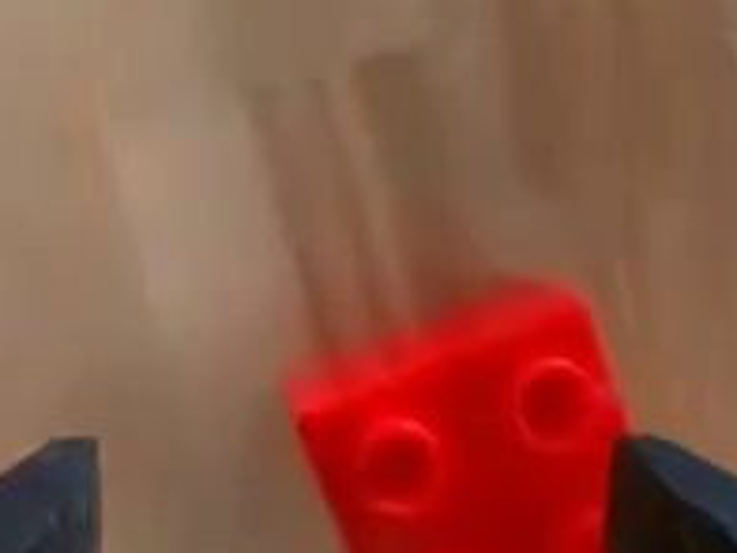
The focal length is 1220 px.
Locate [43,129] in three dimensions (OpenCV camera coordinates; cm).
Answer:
(-3.6, -1.6, 13.2)

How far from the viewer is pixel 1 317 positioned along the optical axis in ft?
0.44

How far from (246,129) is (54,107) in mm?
21

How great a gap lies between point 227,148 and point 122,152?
0.01 m

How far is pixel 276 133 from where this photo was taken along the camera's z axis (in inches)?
5.36

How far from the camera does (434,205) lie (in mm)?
140

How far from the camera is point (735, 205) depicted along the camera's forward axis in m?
0.15

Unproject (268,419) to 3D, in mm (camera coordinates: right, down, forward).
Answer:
(-12, 16, 139)

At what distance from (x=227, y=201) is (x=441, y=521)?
42 millimetres

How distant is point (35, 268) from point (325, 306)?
33 millimetres

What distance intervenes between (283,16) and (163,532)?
0.197 feet

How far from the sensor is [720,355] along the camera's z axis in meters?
0.15

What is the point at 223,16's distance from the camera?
0.440 ft

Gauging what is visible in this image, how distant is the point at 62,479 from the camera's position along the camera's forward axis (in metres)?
0.09

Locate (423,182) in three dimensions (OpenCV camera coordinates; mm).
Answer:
(6, -11, 140)

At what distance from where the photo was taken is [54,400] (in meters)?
0.14

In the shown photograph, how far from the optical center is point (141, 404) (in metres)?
0.14

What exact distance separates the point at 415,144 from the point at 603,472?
4.1 cm
